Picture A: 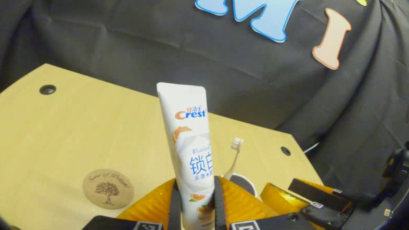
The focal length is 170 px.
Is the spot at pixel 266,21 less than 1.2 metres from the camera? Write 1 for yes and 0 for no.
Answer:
1
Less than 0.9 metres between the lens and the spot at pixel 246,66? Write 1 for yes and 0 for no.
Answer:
1
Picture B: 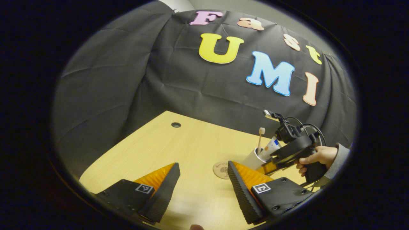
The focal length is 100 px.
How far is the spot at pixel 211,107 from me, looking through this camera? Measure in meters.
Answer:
Close to 0.776 metres.
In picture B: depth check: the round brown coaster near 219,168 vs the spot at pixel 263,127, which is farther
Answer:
That's the spot at pixel 263,127.
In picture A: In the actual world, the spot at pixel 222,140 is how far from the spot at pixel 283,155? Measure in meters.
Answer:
Close to 0.287 metres.
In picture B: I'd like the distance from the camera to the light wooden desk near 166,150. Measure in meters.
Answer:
Looks like 0.379 metres.
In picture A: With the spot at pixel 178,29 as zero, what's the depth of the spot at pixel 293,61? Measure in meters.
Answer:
Around 0.103 metres deeper.
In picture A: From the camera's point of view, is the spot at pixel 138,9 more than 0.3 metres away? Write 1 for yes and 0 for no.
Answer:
1
